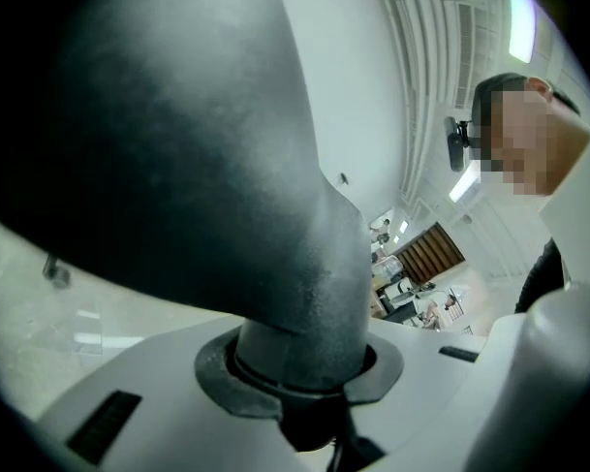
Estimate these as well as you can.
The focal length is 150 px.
* **Euclidean the surface at [363, 112]–the surface at [371, 137]:** 1.6 feet
* **farther target (the surface at [397, 214], the surface at [219, 263]):** The surface at [397, 214]
* **which farther the surface at [371, 137] or the surface at [412, 248]:** The surface at [412, 248]
* **range to the surface at [363, 112]:** 4.9 feet
* **depth to the surface at [380, 147]:** 7.0 feet
* **point-to-point distance the surface at [380, 147]–the surface at [397, 214]:** 12.7 feet
* **range the surface at [219, 263] to the surface at [412, 248]:** 18.7 feet
